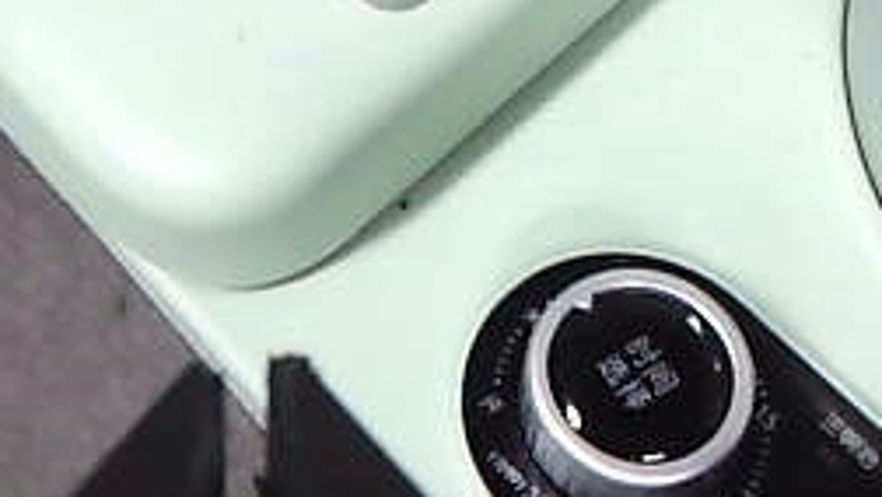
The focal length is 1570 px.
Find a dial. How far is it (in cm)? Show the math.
Pixel: (642, 365)
Endpoints: (526, 392), (754, 392)
Span in the image = 754 - 526 = 228 px
Physical span: about 3.2 cm
Depth = focal length * physical span / span in the image = 1570 * 3.2 / 228 = 22.0 cm
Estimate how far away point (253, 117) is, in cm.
24.5
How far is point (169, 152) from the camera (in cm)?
24.6
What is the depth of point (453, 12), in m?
0.248
